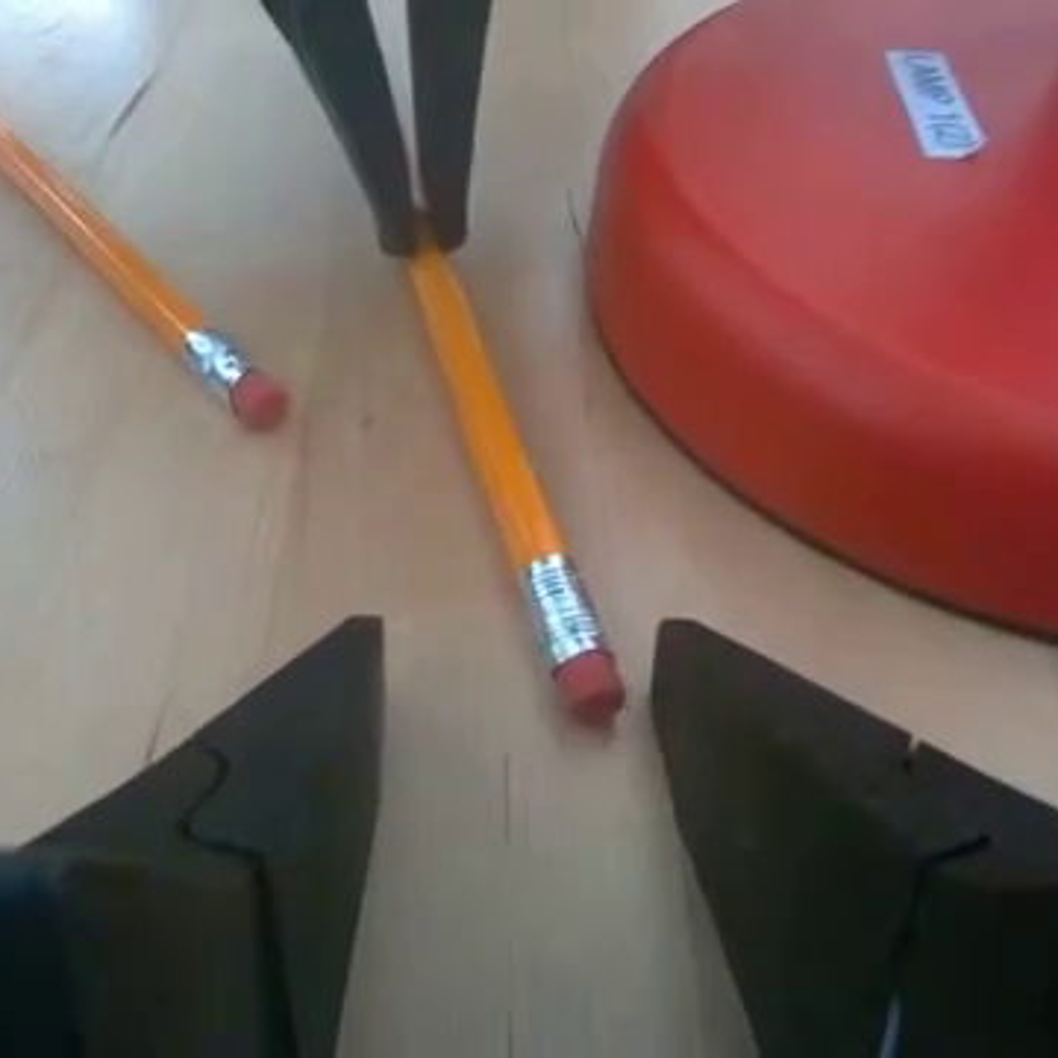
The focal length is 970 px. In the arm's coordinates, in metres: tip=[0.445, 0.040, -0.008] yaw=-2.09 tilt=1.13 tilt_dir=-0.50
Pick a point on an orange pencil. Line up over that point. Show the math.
Orange pencil: at (592, 689)
Where the gripper would land: (531, 705)
Offset right in the picture ≈ 0.006 m
Offset up in the picture ≈ 0.000 m
Picture right, in the arm's axes = (cos(yaw), sin(yaw)) = (cos(-2.09), sin(-2.09)) = (-0.496, -0.868)
Picture up, in the arm's axes = (-sin(yaw), cos(yaw)) = (0.868, -0.496)
Move = offset right · picture right + offset up · picture up = 0.006 · (-0.496, -0.868) + 0.000 · (0.868, -0.496) = (-0.003, -0.005) m
Goal = tip + move = (0.445, 0.040) + (-0.003, -0.005) = (0.442, 0.035) m
Length of the move = √((-0.003)² + (-0.005)²) = 0.006 m
Already lined up (within 0.02 m)? 0.006 < 0.02, so yes
